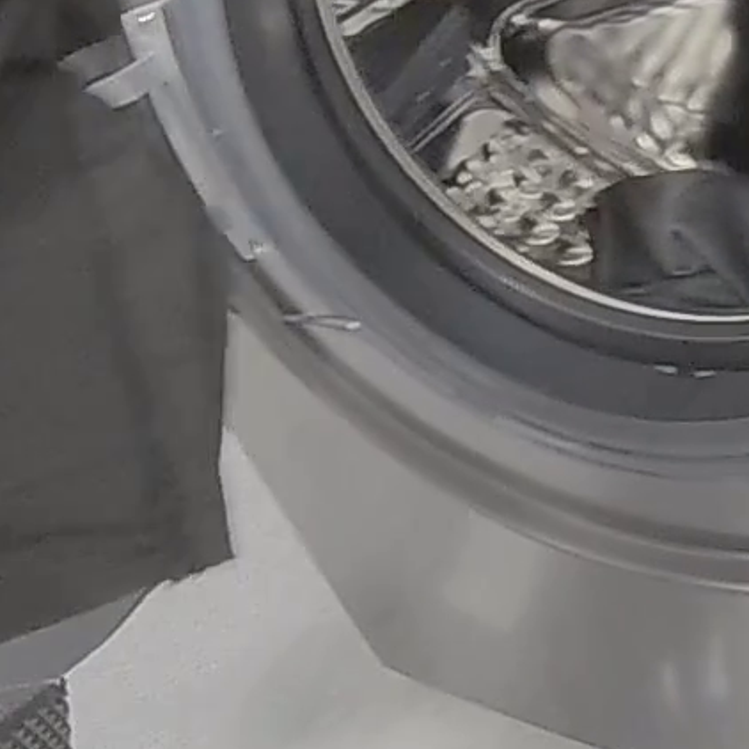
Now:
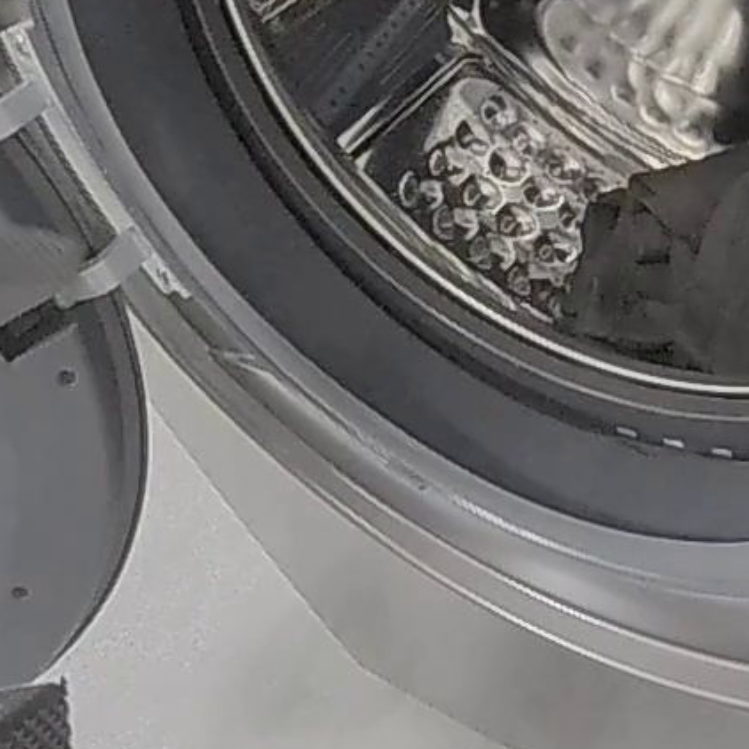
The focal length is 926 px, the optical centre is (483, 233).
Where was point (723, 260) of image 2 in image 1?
[732, 233]
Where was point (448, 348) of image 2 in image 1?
[503, 304]
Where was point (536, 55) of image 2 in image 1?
[545, 86]
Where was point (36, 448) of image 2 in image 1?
hidden
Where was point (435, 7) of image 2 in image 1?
[457, 43]
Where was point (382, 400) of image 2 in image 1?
[452, 342]
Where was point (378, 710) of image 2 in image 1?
[399, 713]
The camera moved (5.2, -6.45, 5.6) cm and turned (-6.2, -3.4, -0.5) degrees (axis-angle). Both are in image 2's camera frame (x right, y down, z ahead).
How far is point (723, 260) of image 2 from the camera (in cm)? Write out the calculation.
In image 1: (732, 233)
Lens distortion: small
Corrected for the turn = (732, 233) rotated by (6.2, 3.4, 0.5) degrees = (794, 134)
Disparity in y = 134 - 260 = -126 px
Pixels from centre = 134 - 233 = -99 px
Depth = (focal length × move down - pixels from centre × move ahead) / disparity = (926 × (-6.45) - (-99) × 5.6) / (-126) = (-5972.7 - (-554.4)) / (-126) = -5418.3 / (-126) = 43.0 cm
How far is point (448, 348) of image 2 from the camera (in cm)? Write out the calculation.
In image 1: (503, 304)
Lens distortion: small
Corrected for the turn = (503, 304) rotated by (6.2, 3.4, 0.5) degrees = (558, 204)
Disparity in y = 204 - 348 = -144 px
Pixels from centre = 204 - 233 = -29 px
Depth = (focal length × move down - pixels from centre × move ahead) / disparity = (926 × (-6.45) - (-29) × 5.6) / (-144) = (-5972.7 - (-162.4)) / (-144) = -5810.3 / (-144) = 40.3 cm
